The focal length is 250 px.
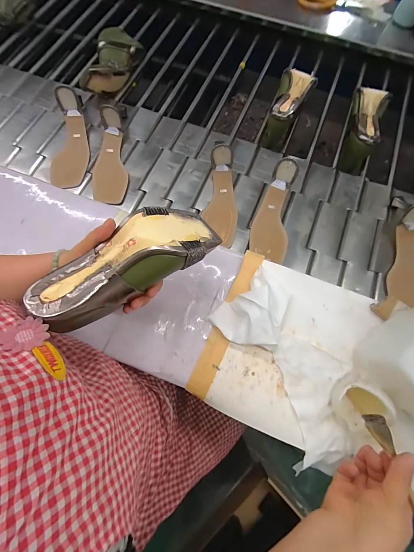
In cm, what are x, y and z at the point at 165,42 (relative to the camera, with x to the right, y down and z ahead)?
(-13.7, -76.8, 82.1)

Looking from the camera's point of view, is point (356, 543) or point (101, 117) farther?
point (101, 117)

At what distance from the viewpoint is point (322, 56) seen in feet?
2.368

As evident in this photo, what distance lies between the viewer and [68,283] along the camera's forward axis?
0.267m

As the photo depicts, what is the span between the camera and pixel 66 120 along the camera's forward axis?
0.600m

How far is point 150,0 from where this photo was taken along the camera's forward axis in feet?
2.636

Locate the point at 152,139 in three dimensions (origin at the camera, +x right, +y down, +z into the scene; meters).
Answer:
(-0.134, -0.337, 0.616)

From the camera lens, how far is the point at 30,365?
217 millimetres

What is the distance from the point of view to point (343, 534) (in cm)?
24.9

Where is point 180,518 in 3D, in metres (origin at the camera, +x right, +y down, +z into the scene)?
(-0.070, 0.640, 0.659)

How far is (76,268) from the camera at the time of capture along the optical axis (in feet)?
0.914

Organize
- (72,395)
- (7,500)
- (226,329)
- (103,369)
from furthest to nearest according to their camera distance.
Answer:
(226,329) → (103,369) → (72,395) → (7,500)

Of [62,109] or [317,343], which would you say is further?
[62,109]

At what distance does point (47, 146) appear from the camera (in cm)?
58.7

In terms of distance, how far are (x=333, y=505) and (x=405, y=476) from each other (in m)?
0.085

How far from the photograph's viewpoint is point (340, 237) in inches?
20.90

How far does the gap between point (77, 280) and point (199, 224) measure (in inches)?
6.69

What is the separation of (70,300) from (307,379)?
350mm

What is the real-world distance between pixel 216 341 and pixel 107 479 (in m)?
0.220

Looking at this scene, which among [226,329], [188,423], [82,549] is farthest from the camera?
[188,423]

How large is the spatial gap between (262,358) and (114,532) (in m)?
0.263

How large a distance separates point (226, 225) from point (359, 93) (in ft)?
1.522

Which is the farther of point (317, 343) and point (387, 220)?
point (387, 220)
